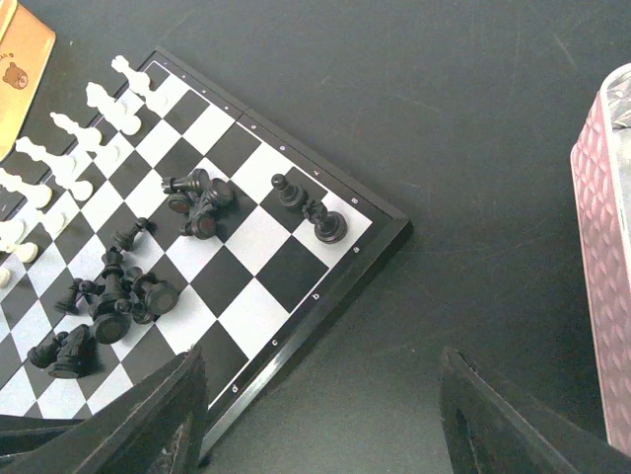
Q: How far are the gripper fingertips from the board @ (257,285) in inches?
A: 4.8
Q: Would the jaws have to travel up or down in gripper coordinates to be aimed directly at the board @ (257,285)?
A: down
